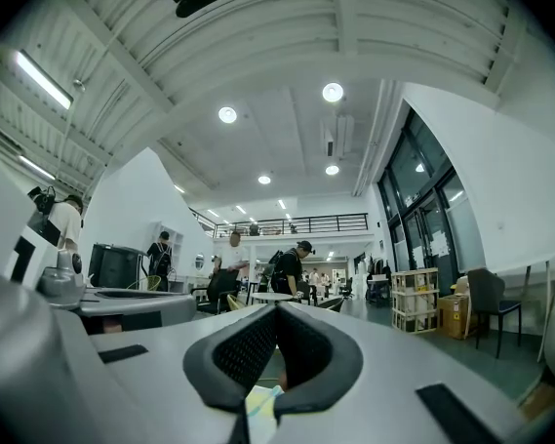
- point x=291, y=232/point x=278, y=114 farther from lens: Point x=291, y=232
- point x=400, y=134/point x=275, y=150 farther from lens: Point x=275, y=150
- point x=271, y=100/point x=217, y=141 farther from lens: Point x=217, y=141
- viewer distance to point x=409, y=157: 9.8 feet
